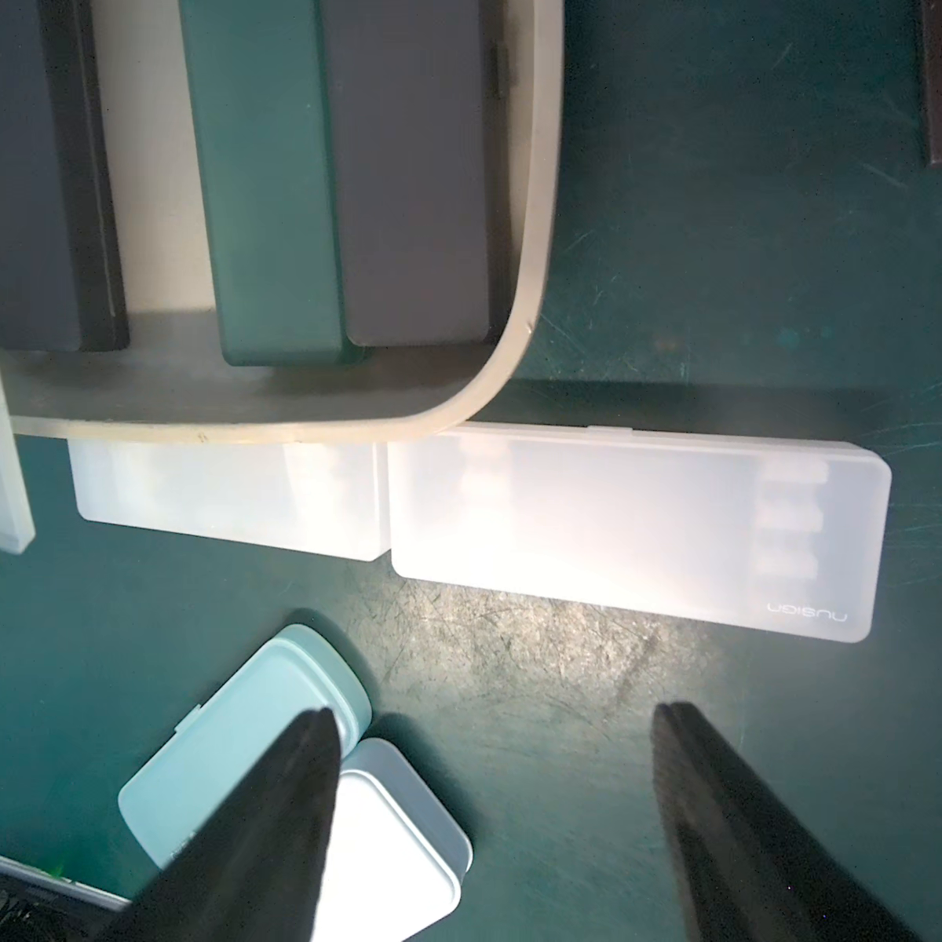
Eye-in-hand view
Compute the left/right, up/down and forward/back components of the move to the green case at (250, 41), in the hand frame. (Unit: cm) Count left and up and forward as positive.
(10.0, 13.3, 20.0)
